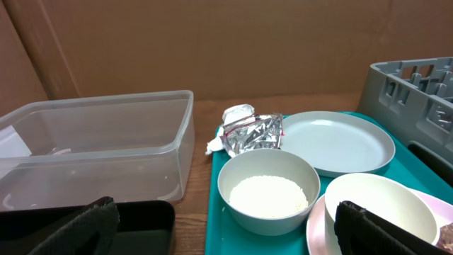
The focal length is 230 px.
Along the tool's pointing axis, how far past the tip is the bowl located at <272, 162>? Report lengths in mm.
Still 199 mm.
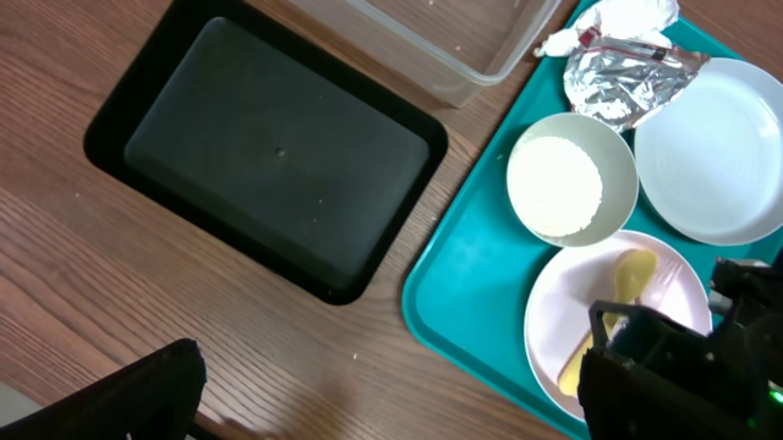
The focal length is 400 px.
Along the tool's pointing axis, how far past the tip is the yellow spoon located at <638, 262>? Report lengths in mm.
Still 256 mm.
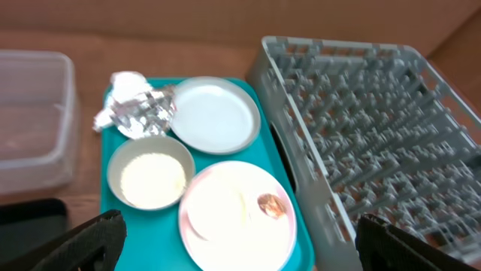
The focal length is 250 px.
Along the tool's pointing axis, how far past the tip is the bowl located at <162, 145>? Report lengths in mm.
Still 279 mm.
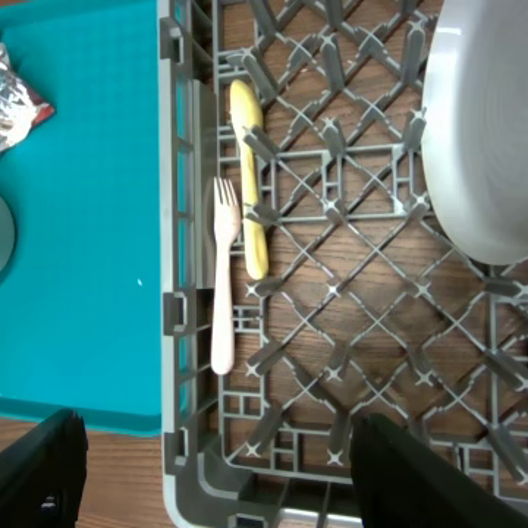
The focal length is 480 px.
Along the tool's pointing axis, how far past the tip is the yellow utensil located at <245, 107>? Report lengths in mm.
Still 314 mm.
